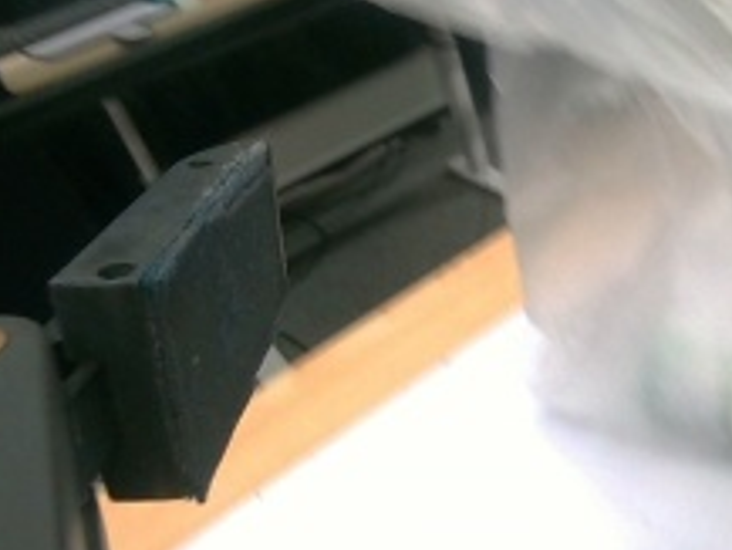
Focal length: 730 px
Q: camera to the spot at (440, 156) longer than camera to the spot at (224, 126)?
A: yes
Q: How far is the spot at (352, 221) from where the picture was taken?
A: 1.98 metres
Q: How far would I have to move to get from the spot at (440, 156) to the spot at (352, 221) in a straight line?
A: 0.34 metres
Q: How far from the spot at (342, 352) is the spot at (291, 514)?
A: 0.13 metres
